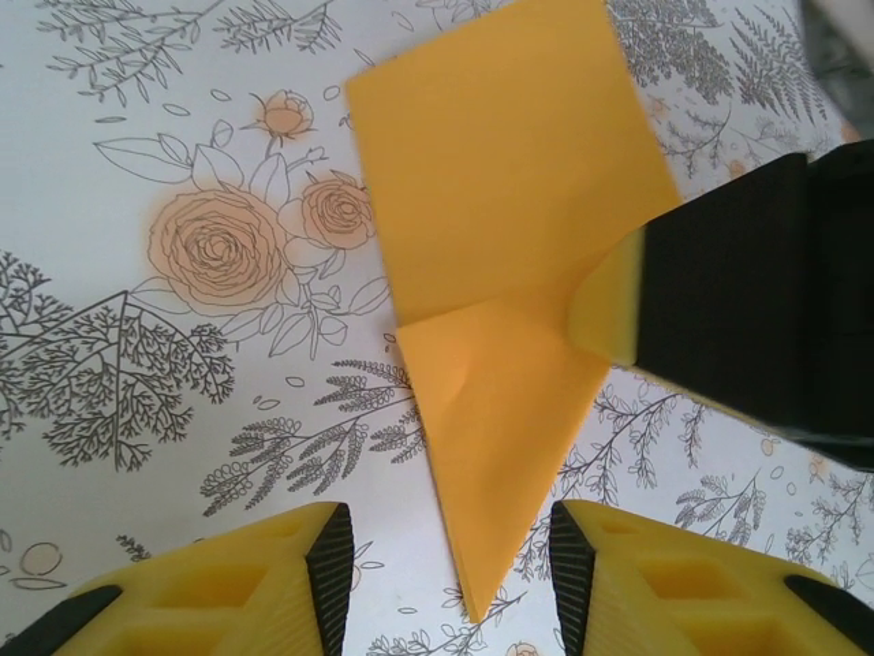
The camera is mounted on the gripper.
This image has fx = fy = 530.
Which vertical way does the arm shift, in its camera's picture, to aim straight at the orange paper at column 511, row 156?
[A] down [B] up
B
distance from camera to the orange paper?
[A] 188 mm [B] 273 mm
A
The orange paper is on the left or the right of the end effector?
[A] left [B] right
B
